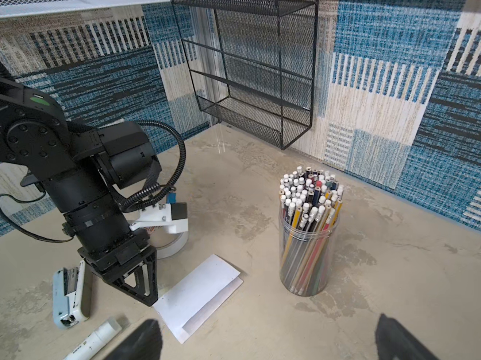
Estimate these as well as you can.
Lateral shift needed to align the end effector with the envelope at [195, 297]? Round it. Say it as you would aloud.
Twelve centimetres to the left

How far must the jaws travel forward to reach the level of the envelope at [195, 297]? Round it. Say it as you would aloud.
Twenty-three centimetres

